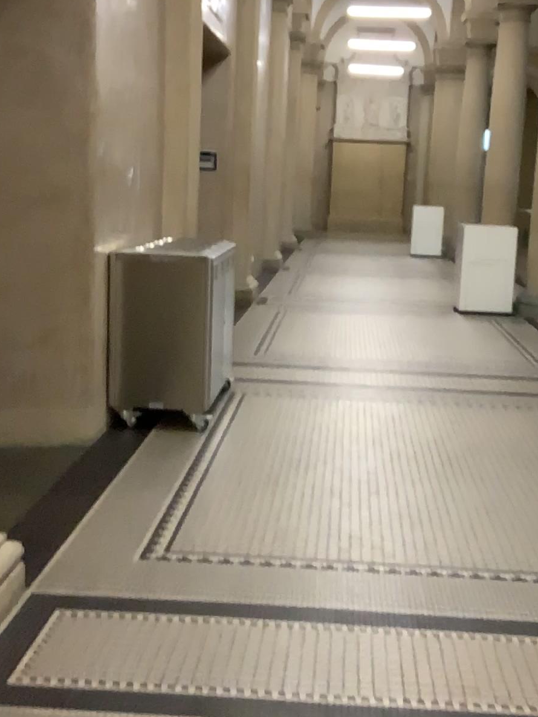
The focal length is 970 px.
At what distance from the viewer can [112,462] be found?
16.3ft

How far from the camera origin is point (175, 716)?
2.69m

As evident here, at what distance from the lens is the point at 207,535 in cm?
403

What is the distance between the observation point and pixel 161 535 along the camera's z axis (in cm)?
401

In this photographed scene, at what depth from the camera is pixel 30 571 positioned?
11.9 ft

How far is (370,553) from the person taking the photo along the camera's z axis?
386 cm

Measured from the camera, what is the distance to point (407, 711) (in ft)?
8.99

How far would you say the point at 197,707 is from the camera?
2.74m
